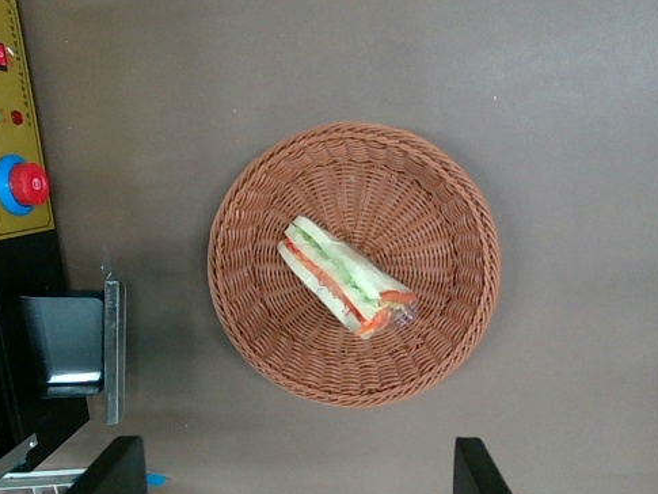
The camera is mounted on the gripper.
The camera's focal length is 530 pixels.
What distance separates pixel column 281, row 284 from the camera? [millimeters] 580
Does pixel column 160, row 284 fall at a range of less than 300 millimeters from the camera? no
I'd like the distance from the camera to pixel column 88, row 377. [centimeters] 55.9
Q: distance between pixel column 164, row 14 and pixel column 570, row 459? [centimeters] 67.0
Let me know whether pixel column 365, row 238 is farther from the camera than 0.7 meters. no
